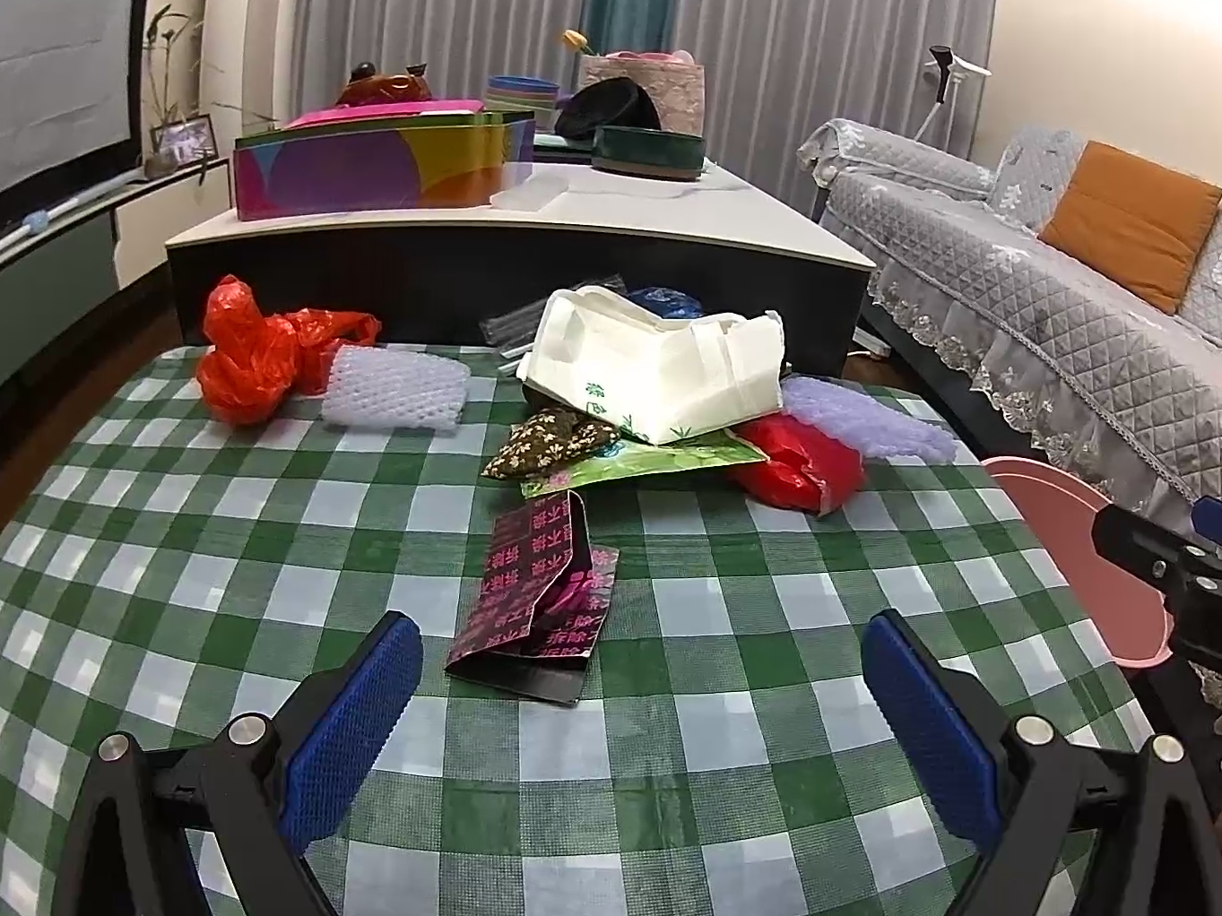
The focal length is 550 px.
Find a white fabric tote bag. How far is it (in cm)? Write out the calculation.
Pixel: (671, 363)
Edges: (529, 352), (779, 387)
Apparent size = √((779 − 529)² + (387 − 352)²) = 252 px
Physical size ≈ 12.9 cm
Distance = focal length × physical size ÷ apparent size = 550 × 12.9 ÷ 252 = 28.2 cm
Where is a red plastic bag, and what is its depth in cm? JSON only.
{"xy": [801, 462], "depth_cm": 28.4}
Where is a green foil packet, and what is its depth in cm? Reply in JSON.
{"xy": [644, 462], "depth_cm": 25.9}
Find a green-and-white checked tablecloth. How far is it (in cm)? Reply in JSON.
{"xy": [689, 886], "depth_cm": 13.4}
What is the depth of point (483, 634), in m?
0.183
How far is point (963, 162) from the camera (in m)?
1.522
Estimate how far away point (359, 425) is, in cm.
29.5
